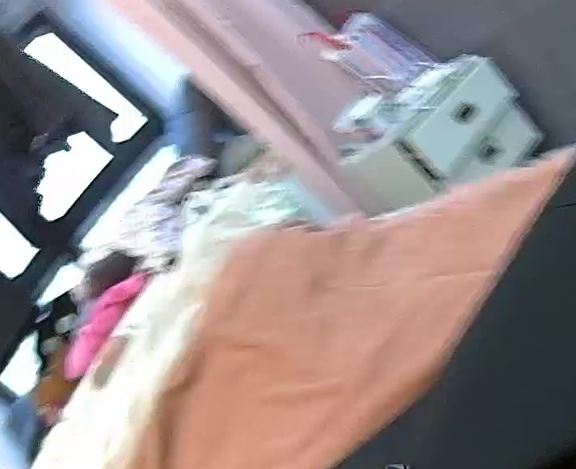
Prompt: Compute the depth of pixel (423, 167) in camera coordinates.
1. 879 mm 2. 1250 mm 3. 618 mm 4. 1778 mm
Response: 2

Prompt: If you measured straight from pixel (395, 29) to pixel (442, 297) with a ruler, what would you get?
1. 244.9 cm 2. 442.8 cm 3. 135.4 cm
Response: 3

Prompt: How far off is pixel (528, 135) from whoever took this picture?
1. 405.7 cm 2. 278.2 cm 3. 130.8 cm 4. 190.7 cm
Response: 3

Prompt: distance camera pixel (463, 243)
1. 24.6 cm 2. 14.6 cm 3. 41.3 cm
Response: 3

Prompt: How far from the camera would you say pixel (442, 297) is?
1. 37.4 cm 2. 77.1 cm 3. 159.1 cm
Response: 1

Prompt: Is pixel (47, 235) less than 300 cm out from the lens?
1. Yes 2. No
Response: 1

